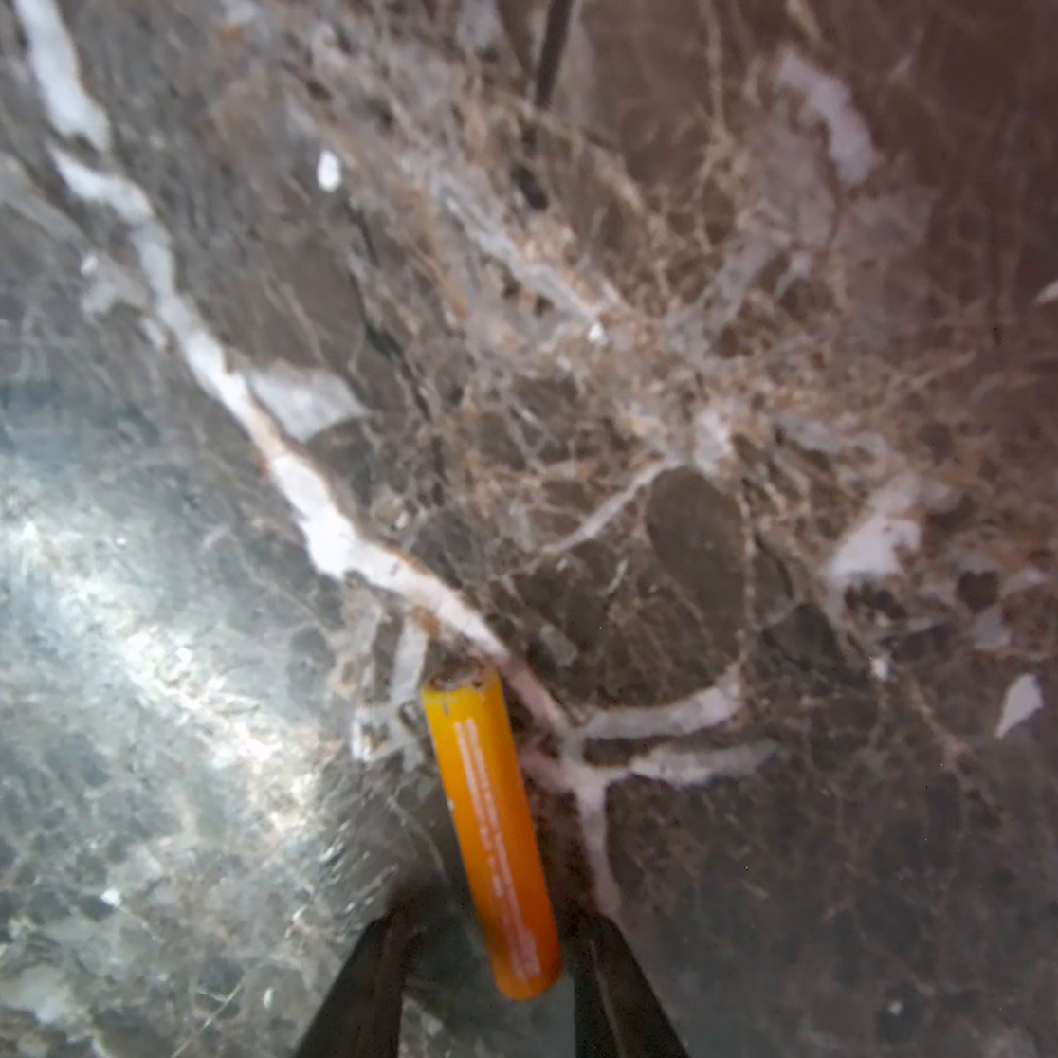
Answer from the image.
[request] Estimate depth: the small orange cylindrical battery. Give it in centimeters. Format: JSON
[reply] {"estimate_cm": 8.1}
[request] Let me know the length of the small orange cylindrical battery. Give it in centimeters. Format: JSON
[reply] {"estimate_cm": 4.4}
